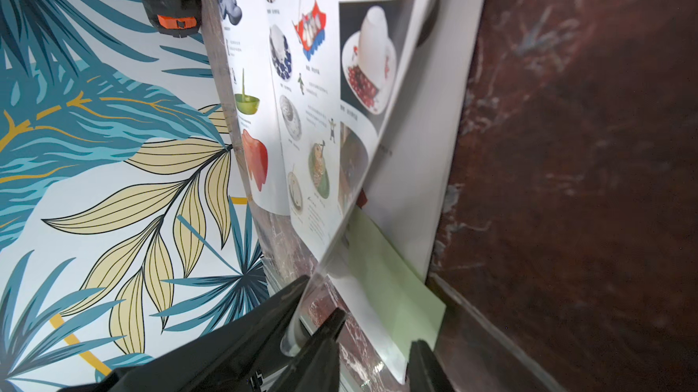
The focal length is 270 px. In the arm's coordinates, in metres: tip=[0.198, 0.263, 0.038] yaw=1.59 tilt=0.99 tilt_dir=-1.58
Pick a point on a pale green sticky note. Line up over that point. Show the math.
Pale green sticky note: at (409, 308)
Spot straight below the gripper: (433, 316)
Gap right in the image ≈ -0.014 m
Gap up in the image ≈ -0.008 m (as if seen from straight overhead; perspective puts the point's pixel above the landing spot)
Image right, in the arm's axes = (cos(yaw), sin(yaw)) = (cos(1.59), sin(1.59)) = (-0.019, 1.000)
Image up, in the arm's axes = (-sin(yaw), cos(yaw)) = (-1.000, -0.019)
Move = gap right × image right + gap up × image up = -0.014 × (-0.019, 1.000) + (-0.008) × (-1.000, -0.019) = (0.008, -0.014) m
New position = tip + move = (0.198, 0.263) + (0.008, -0.014) = (0.206, 0.249) m
Length of the move = √(0.008² + (-0.014)²) = 0.016 m
Lined up already (within 0.02 m)? 0.016 < 0.02, so yes
